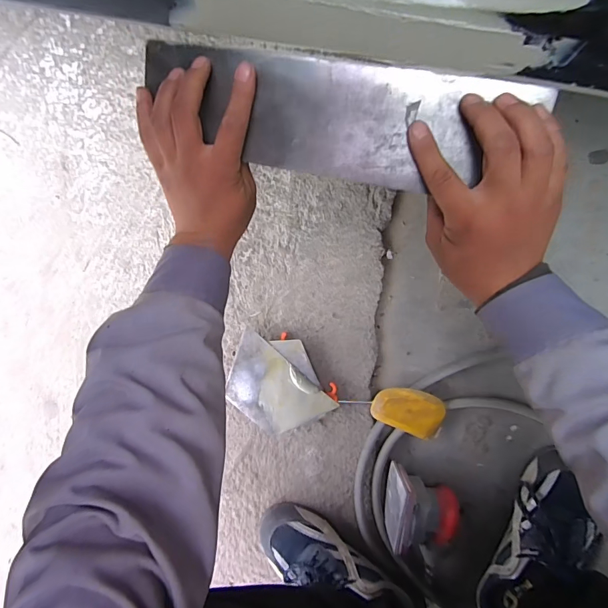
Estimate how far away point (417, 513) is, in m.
0.52
